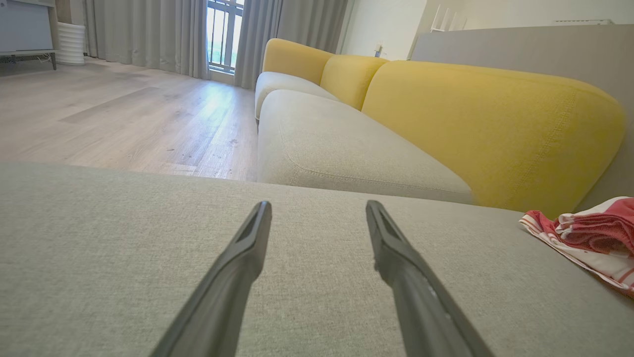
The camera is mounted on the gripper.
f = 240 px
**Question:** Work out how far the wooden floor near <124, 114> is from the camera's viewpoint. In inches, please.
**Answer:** 55.5

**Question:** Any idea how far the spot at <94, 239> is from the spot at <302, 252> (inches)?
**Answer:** 6.2

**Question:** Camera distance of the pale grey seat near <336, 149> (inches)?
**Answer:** 23.2

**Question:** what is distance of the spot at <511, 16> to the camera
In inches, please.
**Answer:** 49.5

